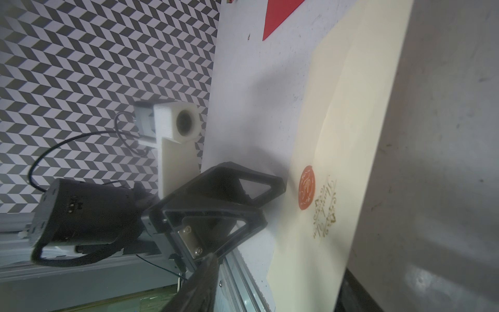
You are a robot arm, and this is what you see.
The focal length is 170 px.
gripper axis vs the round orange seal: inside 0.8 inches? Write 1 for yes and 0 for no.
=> 0
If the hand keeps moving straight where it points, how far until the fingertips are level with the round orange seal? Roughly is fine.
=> Close to 2 inches.
